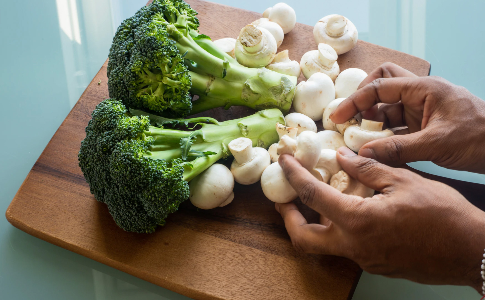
Query: Let me know the depth of the white mushroom located at (314, 95).
Result: approximately 46.0 centimetres
Query: Which has the larger depth value, the trimmed mushroom located at (365, 134) or the surface at (26, 27)?
Result: the surface at (26, 27)
Query: Judging by depth only, is the surface at (408, 255) nearer to the viewer than the surface at (89, 200)? Return a boolean.
Result: true
Query: What's the depth to the green broccoli floret located at (156, 159)?
Result: approximately 40.2 centimetres
Query: Could you estimate how far the surface at (146, 206) is from the camera?
Result: approximately 40.1 centimetres
Query: Say how far the green broccoli floret located at (156, 159) is from the white mushroom located at (314, 95).
Result: approximately 15.8 centimetres
